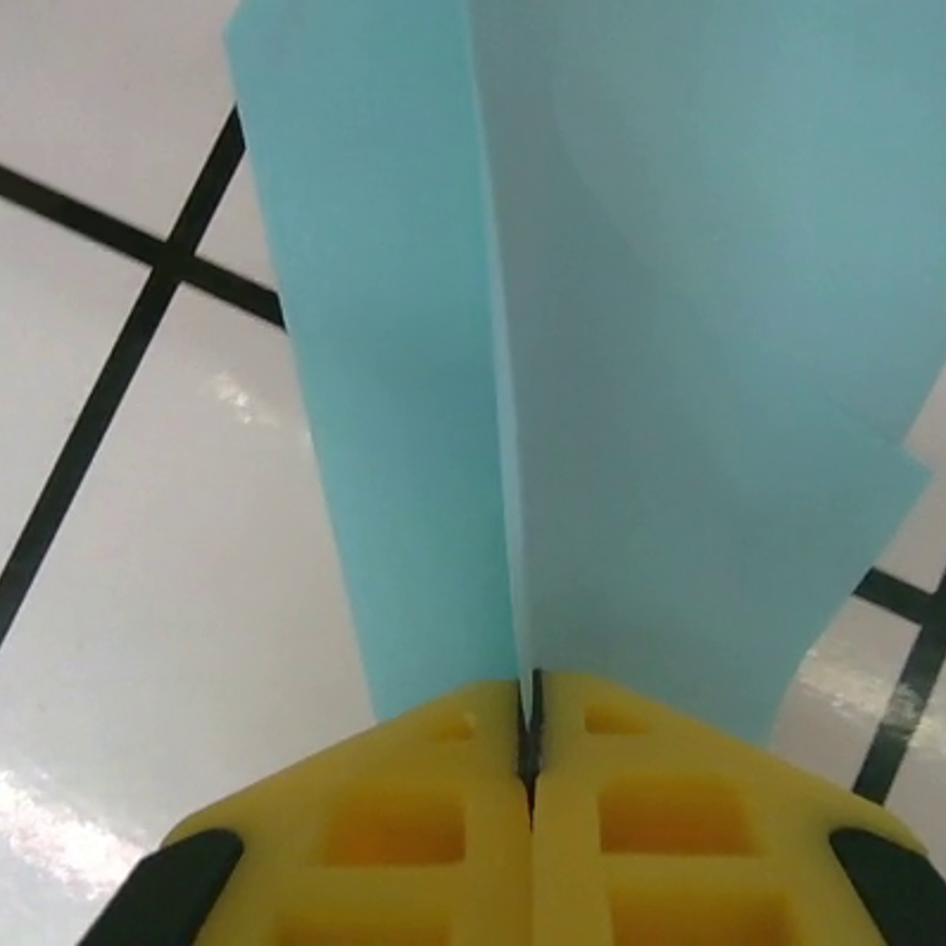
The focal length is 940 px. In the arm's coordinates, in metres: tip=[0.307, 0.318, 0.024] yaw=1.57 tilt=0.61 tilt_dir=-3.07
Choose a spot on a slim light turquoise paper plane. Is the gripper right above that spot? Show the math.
Slim light turquoise paper plane: at (657, 115)
Where the gripper would land: (536, 704)
Offset right in the picture ≈ 0.016 m
Offset up in the picture ≈ 0.069 m
Picture right, in the arm's axes = (cos(yaw), sin(yaw)) = (cos(1.57), sin(1.57)) = (0.001, 1.000)
Picture up, in the arm's axes = (-sin(yaw), cos(yaw)) = (-1.000, 0.001)
Move = offset right × picture right + offset up × picture up = 0.016 × (0.001, 1.000) + 0.069 × (-1.000, 0.001) = (-0.069, 0.016) m
New position = tip + move = (0.307, 0.318) + (-0.069, 0.016) = (0.238, 0.334) m
Distance to move = √((-0.069)² + 0.016²) = 0.071 m
Lined up (within 0.02 m)? 0.071 ≥ 0.02, so no
